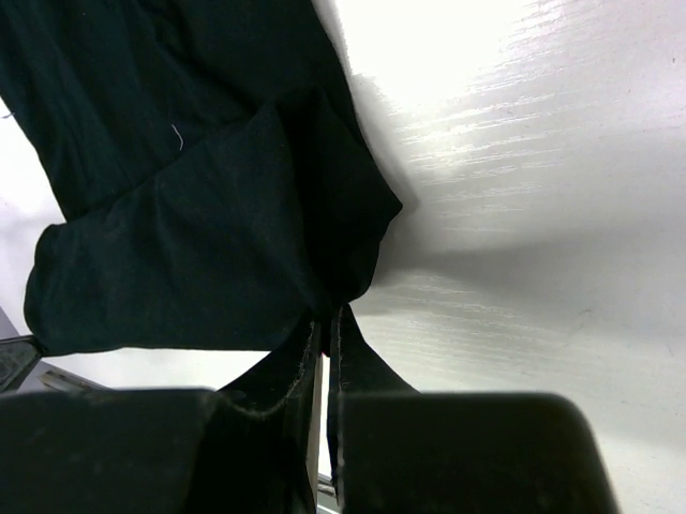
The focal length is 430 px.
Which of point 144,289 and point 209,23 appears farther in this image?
point 144,289

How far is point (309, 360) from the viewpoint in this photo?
0.315 ft

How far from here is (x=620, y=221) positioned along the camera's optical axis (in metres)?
0.12

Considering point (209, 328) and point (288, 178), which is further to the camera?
point (209, 328)

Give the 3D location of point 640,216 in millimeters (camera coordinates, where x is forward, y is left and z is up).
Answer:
(113, -80, 12)

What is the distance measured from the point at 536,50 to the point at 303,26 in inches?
2.87

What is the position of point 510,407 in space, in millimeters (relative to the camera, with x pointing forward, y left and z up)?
(33, -13, -12)

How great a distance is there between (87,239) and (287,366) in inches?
7.84

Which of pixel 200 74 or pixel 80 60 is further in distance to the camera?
pixel 80 60

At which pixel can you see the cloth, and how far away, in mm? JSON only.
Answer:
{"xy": [183, 214], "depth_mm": 186}

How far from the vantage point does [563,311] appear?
137 mm

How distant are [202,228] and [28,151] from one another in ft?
0.66

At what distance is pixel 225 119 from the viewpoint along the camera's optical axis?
162mm

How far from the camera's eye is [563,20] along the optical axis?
103 millimetres

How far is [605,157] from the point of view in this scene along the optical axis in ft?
0.37

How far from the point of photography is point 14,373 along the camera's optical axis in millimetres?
248

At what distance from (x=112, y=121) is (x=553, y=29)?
195 millimetres

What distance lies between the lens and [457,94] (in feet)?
0.41
